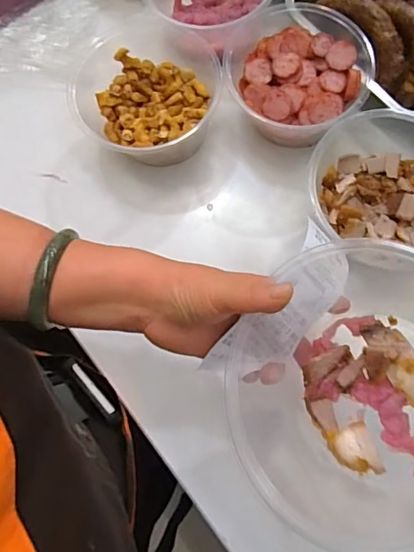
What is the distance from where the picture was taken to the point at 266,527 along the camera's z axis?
0.52 m

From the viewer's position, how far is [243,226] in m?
0.56

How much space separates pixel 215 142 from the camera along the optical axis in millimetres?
572

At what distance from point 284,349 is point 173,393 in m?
0.20

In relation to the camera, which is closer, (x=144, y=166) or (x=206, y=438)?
(x=206, y=438)

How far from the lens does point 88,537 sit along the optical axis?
0.896 feet

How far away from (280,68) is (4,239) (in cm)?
34.7

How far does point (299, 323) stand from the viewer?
0.37 meters

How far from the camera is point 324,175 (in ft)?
1.62

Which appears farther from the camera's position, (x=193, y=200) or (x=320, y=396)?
(x=193, y=200)

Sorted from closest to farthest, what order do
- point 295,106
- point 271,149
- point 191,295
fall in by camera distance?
point 191,295 → point 295,106 → point 271,149

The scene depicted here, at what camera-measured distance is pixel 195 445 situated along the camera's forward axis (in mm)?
530

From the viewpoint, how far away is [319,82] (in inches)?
19.82

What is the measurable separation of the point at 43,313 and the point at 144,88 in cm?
32.5

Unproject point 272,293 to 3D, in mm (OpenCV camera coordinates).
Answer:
(42, 8, 298)

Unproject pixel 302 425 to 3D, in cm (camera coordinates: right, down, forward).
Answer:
(7.8, 11.3, 39.7)

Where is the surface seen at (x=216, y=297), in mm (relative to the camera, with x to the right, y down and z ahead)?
(8, 10, 318)

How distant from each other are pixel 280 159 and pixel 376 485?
1.173 ft

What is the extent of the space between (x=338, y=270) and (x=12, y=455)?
0.807 feet

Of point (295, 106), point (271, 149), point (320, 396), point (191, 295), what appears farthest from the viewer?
point (271, 149)

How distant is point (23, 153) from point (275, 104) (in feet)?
1.17

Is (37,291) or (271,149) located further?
(271,149)

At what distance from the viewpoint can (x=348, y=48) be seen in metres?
0.49
